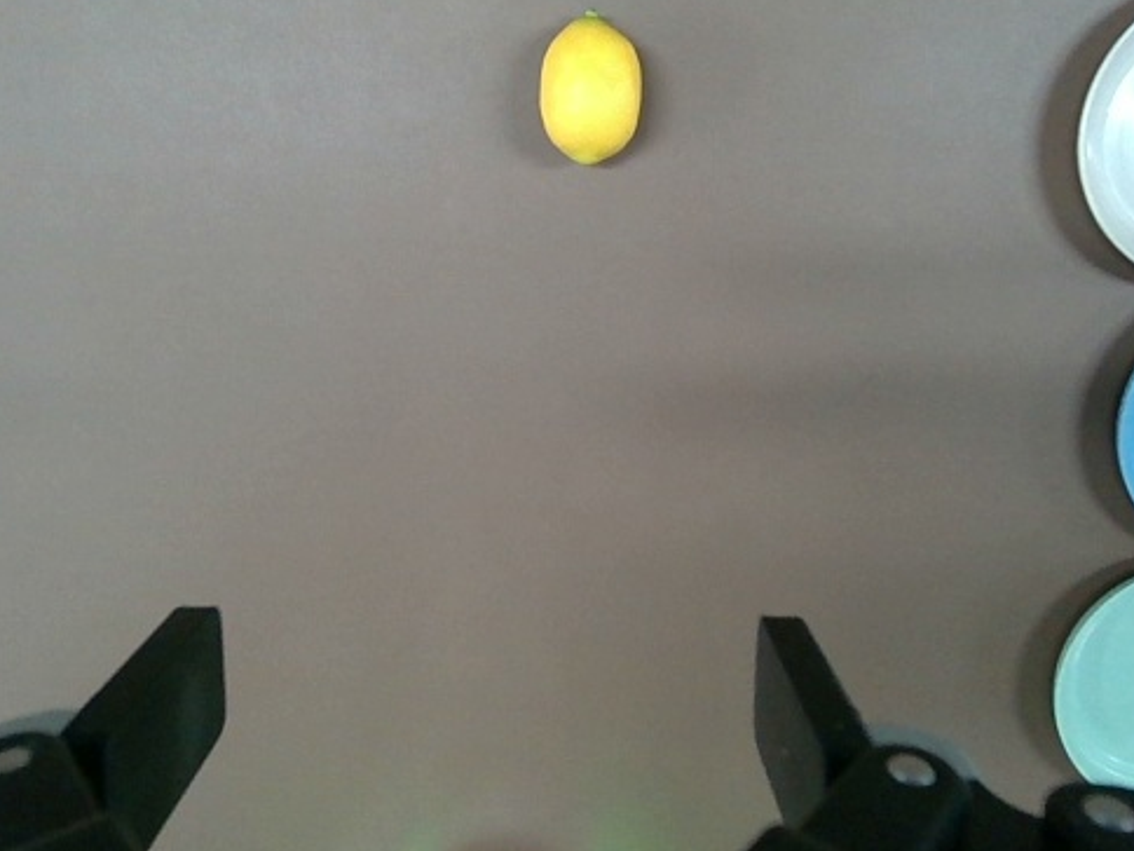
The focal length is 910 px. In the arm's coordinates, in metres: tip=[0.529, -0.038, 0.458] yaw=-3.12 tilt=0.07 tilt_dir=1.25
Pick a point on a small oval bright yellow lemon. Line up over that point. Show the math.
Small oval bright yellow lemon: at (591, 66)
Spot straight below the gripper: (549, 305)
Gap right in the picture ≈ 0.030 m
Gap up in the picture ≈ 0.150 m
Picture right, in the arm's axes = (cos(yaw), sin(yaw)) = (cos(-3.12), sin(-3.12)) = (-1.000, -0.022)
Picture up, in the arm's axes = (-sin(yaw), cos(yaw)) = (0.022, -1.000)
Move = gap right * picture right + gap up * picture up = 0.030 * (-1.000, -0.022) + 0.150 * (0.022, -1.000) = (-0.027, -0.151) m
New position = tip + move = (0.529, -0.038) + (-0.027, -0.151) = (0.502, -0.189) m
Distance to move = sqrt((-0.027)^2 + (-0.151)^2) = 0.153 m
Lined up before moving (within 0.02 m)? 0.153 >= 0.02, so no
